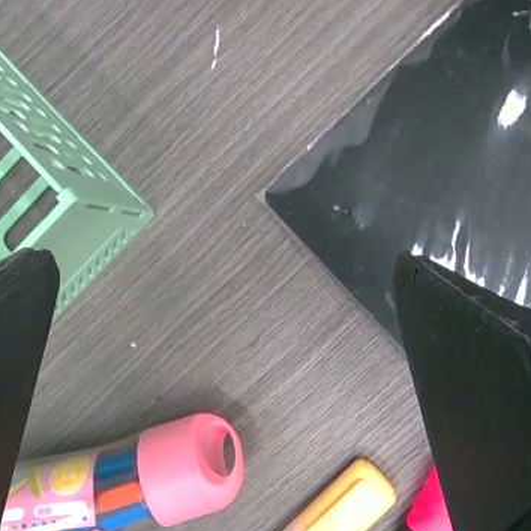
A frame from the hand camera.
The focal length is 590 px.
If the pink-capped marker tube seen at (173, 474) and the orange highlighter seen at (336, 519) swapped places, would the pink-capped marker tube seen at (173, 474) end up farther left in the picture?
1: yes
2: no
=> 2: no
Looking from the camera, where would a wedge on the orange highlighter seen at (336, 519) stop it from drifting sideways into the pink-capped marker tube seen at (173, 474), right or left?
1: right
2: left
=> 2: left
